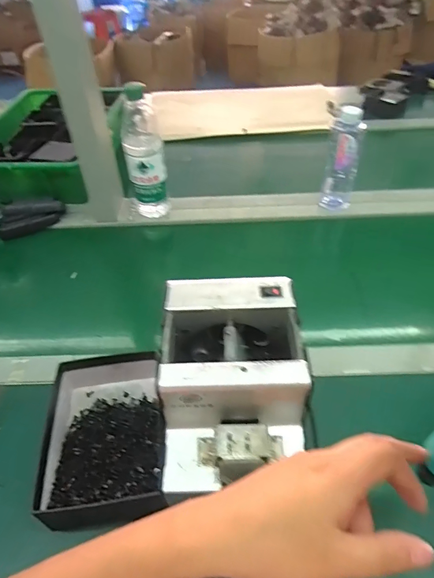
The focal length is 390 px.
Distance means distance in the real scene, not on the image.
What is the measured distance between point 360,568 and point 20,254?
77.1 centimetres

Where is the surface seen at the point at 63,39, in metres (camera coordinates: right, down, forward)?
(-0.213, -0.346, 0.545)

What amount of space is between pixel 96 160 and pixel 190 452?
0.513 meters

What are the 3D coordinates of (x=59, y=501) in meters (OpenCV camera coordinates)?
(-0.147, 0.199, 0.367)

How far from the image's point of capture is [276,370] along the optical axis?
0.318 metres

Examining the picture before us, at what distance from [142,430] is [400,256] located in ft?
2.226

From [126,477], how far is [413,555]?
26.6 cm

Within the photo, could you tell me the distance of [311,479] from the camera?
0.225 m

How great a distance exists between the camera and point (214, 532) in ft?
0.708

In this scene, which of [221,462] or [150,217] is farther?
[150,217]

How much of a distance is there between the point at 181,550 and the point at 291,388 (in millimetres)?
140

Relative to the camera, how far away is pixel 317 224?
0.820 meters

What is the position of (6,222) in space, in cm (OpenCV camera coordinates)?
(-37.8, -11.8, 70.4)

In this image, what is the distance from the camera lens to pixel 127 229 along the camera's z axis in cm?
77.7

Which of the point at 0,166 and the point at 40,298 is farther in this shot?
the point at 40,298

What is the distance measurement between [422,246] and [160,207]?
55.9 cm

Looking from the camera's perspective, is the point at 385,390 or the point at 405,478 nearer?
the point at 405,478

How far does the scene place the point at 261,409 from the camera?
35.9 cm

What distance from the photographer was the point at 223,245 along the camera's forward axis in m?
0.843

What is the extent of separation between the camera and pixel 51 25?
525mm

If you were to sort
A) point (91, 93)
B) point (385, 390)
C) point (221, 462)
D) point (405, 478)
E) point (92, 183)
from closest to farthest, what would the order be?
point (405, 478) → point (221, 462) → point (385, 390) → point (91, 93) → point (92, 183)

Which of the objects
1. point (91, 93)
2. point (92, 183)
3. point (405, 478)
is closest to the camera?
point (405, 478)

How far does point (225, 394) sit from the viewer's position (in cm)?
31.7
